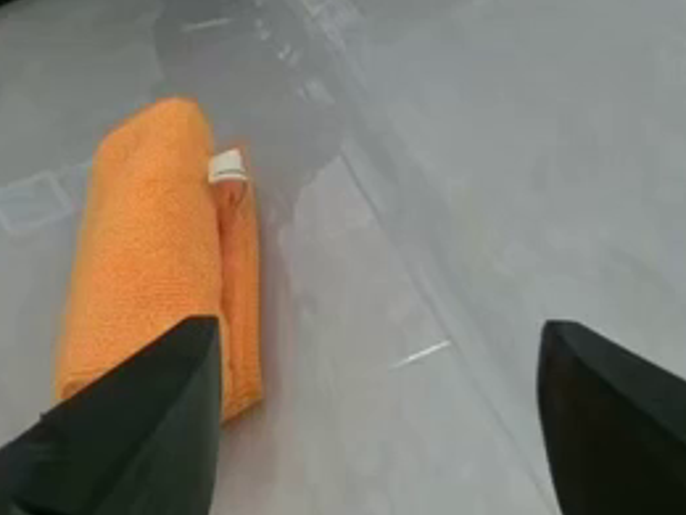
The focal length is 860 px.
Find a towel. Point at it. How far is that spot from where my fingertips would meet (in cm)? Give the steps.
Where the fingertips would meet: pixel (388, 346), depth: about 10.9 cm
Towel: pixel (164, 252), depth: about 29.2 cm
Forward = object depth - fingertip depth = 29.2 - 10.9 = 18.3 cm
Right of the fingertips: about -5.9 cm
Down from the fingertips: about -0.1 cm
Total distance = sqrt(forward^2 + right^2 + down^2) = sqrt(18.3^2 + (-5.9)^2 + (-0.1)^2) = 19.2 cm
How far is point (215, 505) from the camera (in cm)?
25.6
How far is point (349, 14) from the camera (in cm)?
50.0
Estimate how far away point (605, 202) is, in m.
0.307
